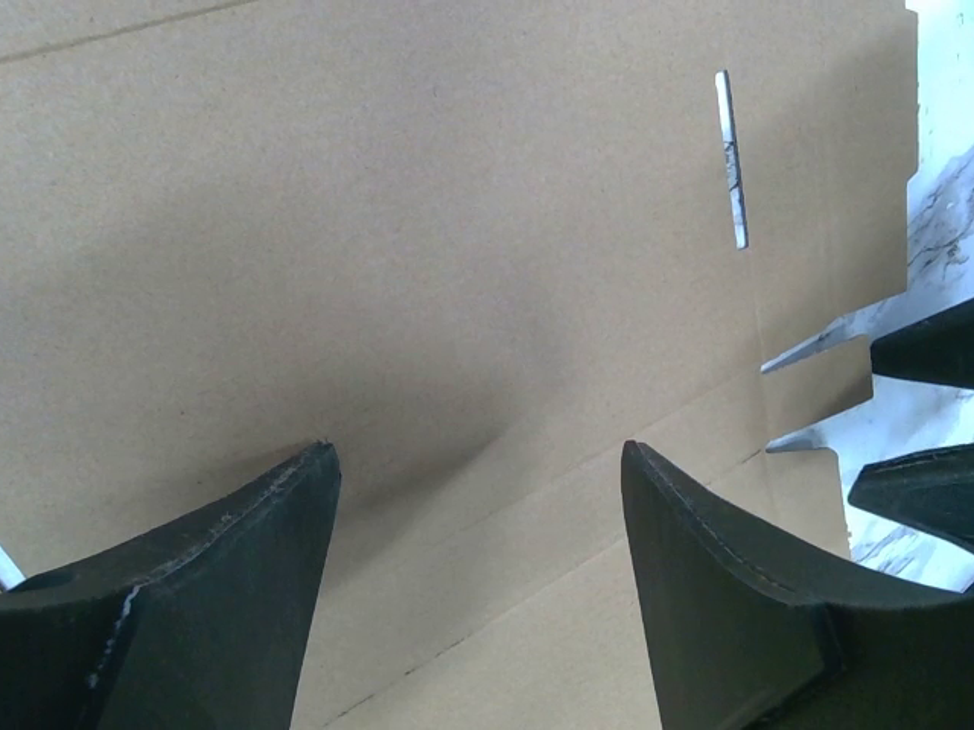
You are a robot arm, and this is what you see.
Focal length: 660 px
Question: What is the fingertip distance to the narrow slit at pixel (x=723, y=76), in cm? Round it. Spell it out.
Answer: twelve centimetres

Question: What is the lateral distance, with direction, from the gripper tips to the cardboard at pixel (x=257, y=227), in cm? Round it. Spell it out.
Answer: four centimetres to the left

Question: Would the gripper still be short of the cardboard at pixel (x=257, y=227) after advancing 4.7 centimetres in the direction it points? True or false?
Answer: false

